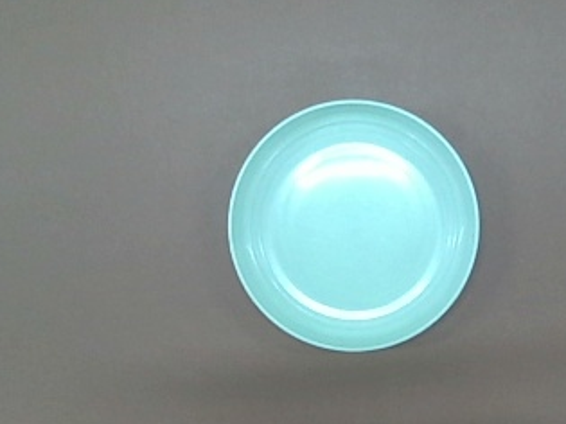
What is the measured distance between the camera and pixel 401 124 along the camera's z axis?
1.795 ft

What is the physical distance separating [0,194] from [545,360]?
18.60 inches

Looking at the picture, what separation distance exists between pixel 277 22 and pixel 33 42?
19.9 cm

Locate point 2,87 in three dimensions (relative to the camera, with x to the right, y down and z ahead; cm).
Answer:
(-22.6, -9.9, 60.6)

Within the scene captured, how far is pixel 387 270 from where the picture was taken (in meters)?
0.561

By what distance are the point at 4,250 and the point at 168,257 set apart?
0.454 feet

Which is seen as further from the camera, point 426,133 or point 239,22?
point 239,22

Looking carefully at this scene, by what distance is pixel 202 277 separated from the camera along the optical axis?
0.585 metres

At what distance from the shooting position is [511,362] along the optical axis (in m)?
0.554

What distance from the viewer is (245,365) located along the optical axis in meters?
0.581

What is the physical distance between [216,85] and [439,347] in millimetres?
280

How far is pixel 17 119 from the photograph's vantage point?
23.79 inches

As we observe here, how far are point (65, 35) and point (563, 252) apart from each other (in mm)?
440

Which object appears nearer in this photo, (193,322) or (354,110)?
(354,110)

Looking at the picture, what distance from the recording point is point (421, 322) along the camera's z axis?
0.543m

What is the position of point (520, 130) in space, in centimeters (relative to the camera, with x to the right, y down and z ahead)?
(19.1, -6.5, 55.5)

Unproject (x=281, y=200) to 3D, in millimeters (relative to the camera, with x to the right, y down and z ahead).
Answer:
(0, -8, 569)

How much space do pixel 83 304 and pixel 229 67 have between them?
23.0 cm

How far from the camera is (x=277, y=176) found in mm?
567

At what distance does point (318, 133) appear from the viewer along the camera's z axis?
56.3cm
